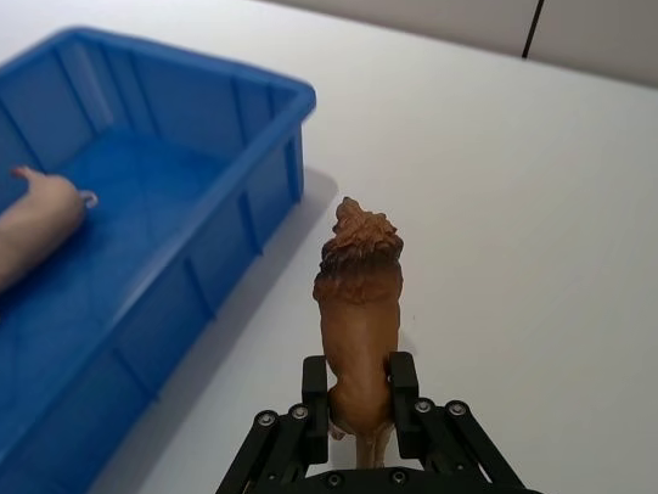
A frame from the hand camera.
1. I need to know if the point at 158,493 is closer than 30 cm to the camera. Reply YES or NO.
YES
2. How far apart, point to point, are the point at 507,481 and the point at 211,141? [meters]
0.268 m
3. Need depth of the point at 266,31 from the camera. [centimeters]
44.8 cm
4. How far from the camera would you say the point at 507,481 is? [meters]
0.115 m
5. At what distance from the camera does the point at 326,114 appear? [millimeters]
366 mm
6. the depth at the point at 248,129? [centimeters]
29.5 cm
